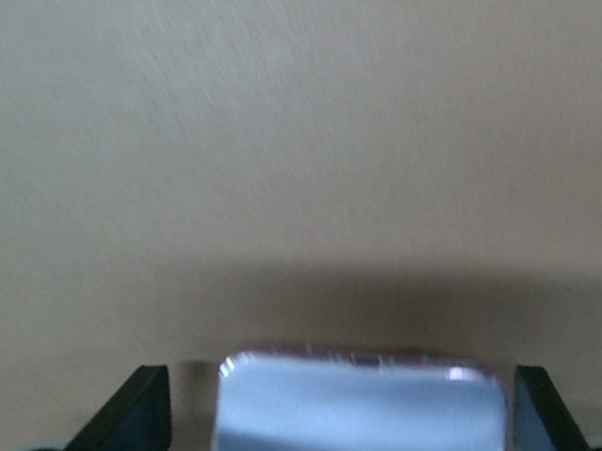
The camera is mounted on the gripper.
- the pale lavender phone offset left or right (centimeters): left by 0.3
